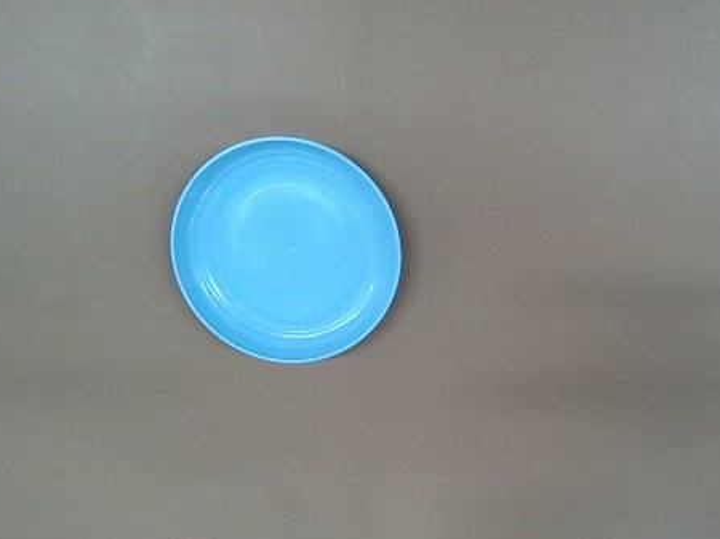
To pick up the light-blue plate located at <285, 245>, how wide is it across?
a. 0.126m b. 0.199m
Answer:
b. 0.199m
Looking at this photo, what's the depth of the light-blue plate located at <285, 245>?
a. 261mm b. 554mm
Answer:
b. 554mm
